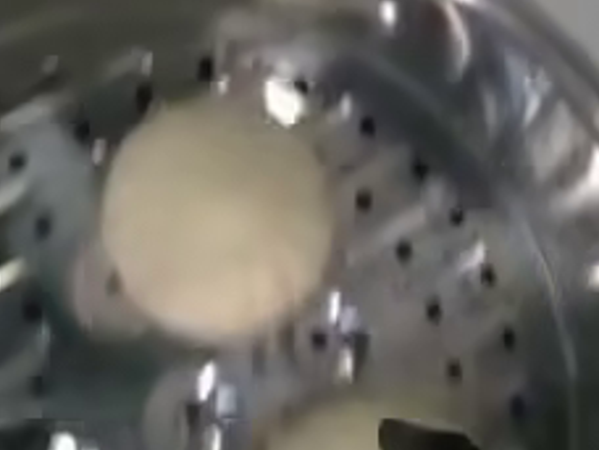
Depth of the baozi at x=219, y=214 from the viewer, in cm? Roughly 25.9 centimeters.
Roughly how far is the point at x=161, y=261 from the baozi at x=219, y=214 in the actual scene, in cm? Roughly 2.4 centimeters.
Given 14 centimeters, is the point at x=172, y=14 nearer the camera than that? No.
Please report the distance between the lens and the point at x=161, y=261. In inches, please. Roughly 10.4 inches.
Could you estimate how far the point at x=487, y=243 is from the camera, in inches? Roughly 12.6 inches.
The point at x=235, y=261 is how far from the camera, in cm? Roughly 26.3 centimeters.
